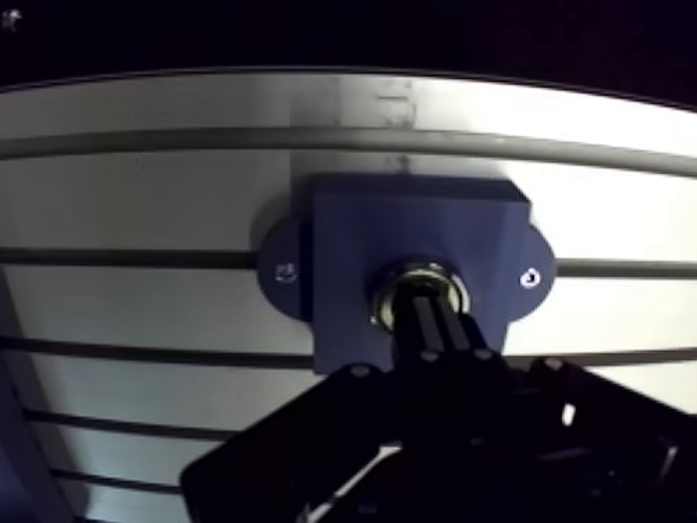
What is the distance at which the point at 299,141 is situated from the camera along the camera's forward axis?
0.194 m

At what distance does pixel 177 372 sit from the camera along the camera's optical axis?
0.237 m

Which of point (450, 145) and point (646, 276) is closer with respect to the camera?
point (450, 145)

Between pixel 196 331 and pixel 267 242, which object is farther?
pixel 196 331

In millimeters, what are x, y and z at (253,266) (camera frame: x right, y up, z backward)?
(-39, -2, -216)

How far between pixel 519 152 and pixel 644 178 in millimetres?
58

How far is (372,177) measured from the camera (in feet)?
0.620

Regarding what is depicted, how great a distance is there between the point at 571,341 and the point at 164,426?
0.682 feet

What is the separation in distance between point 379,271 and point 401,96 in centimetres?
6.3

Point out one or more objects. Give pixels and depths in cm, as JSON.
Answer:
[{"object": "bearing", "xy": [388, 283], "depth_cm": 18.2}]

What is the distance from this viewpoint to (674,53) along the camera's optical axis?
17.6cm

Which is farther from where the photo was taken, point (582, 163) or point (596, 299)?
point (596, 299)

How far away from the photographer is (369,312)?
19.1 cm

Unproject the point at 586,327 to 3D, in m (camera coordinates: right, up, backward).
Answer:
(0.110, -0.030, -0.229)

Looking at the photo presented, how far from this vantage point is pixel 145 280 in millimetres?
215

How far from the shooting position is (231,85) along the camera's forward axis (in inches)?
7.05

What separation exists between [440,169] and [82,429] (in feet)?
0.748

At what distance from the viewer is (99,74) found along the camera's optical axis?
17.8 cm
